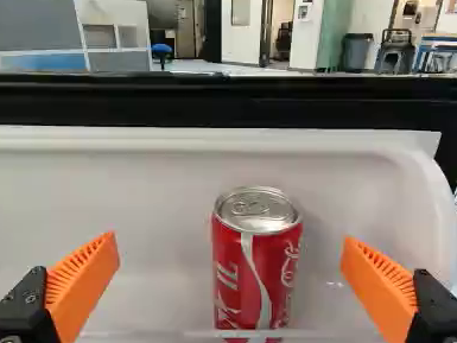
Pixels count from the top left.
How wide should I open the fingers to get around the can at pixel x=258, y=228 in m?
0.050 meters
